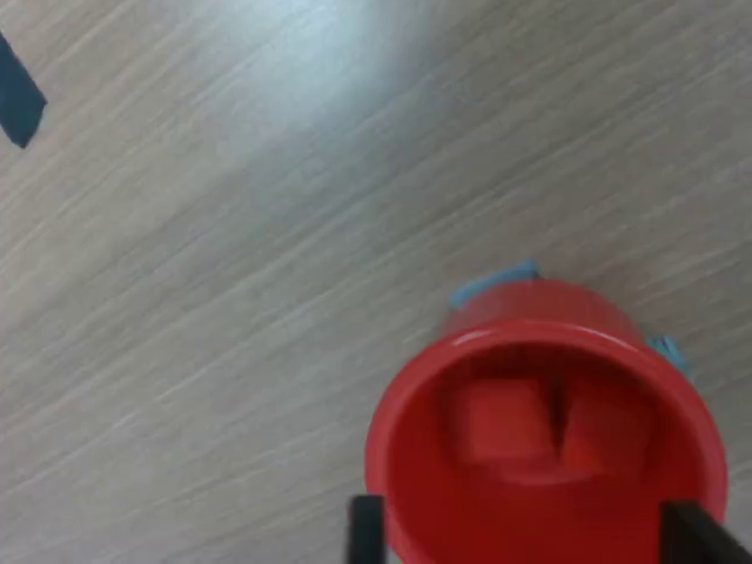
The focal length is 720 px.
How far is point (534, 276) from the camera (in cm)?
25.6
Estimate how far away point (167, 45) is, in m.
0.261
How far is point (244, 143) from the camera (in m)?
0.265
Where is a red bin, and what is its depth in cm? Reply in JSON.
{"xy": [400, 471], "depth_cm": 21.4}
